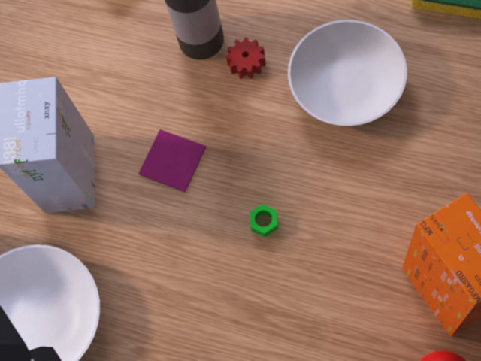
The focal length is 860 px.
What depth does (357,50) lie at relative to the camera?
1.086 meters

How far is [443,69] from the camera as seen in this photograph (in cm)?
107.5

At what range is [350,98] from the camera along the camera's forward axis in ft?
3.507

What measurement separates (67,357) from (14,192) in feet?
0.744

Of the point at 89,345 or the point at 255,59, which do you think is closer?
the point at 89,345

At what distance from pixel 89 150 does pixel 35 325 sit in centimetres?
21.9

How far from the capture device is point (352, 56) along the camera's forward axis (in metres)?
1.089

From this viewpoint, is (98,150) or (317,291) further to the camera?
(98,150)

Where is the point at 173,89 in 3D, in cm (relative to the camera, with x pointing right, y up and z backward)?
(-8.6, 11.7, -110.1)

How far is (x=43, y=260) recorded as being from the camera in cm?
101.6

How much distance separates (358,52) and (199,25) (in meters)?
0.208

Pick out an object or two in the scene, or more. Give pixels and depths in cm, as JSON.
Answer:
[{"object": "tile", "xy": [172, 160], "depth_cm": 106.3}, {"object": "box", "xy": [46, 145], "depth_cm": 90.8}]

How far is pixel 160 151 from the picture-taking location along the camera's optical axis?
1.068 metres

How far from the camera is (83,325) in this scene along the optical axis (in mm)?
994

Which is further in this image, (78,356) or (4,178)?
(4,178)

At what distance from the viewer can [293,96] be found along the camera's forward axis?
1.082 meters

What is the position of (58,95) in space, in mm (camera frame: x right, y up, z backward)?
(-199, 94, -940)

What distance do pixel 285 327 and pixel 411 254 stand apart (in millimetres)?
171
